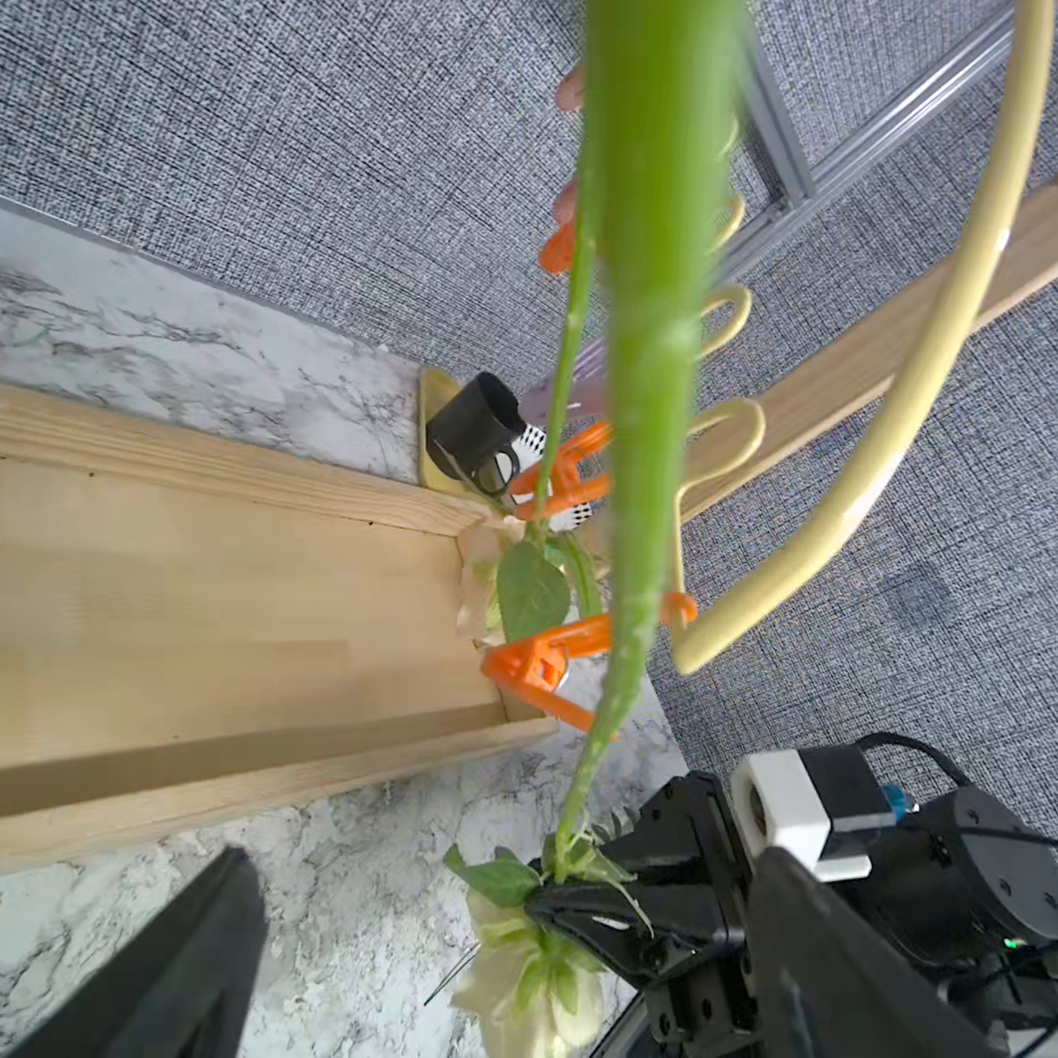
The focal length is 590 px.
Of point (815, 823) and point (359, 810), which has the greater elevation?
Point (815, 823).
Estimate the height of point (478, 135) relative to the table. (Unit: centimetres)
About 23.3 centimeters.
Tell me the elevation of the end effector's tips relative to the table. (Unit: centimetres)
About 30.8 centimeters.
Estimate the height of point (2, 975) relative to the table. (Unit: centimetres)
About 0.0 centimeters.
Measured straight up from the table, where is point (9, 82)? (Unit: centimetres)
About 5.9 centimeters.
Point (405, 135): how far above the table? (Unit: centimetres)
About 19.1 centimeters.
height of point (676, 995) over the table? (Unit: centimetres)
About 21.1 centimeters.
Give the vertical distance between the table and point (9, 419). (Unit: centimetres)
About 3.7 centimeters.
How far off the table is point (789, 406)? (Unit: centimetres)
About 34.7 centimeters.
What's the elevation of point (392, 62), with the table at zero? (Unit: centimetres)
About 22.9 centimeters.
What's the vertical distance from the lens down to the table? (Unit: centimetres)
About 38.2 centimeters.
